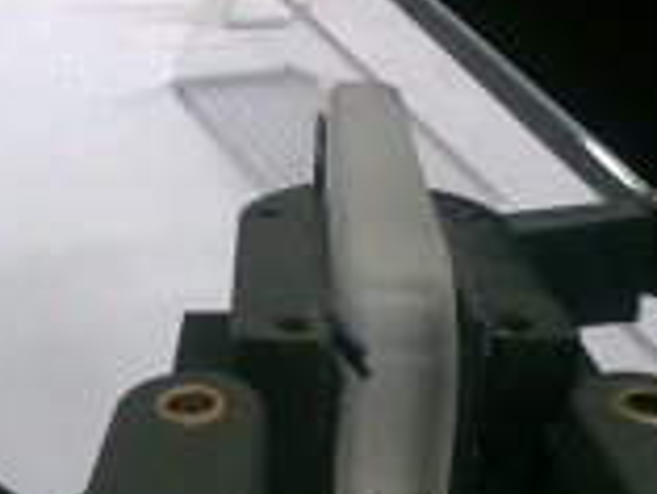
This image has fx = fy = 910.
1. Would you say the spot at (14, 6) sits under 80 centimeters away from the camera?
Yes.
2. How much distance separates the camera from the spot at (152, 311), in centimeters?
Measured from the camera, the spot at (152, 311) is 30.3 centimeters away.
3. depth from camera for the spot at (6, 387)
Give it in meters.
The spot at (6, 387) has a depth from the camera of 0.254 meters.
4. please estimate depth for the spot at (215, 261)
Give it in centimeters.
The distance from the camera to the spot at (215, 261) is 33.7 centimeters.
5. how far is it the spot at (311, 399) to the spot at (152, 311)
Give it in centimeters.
The spot at (311, 399) and the spot at (152, 311) sit about 23.3 centimeters from each other.
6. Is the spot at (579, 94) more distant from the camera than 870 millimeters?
Yes.
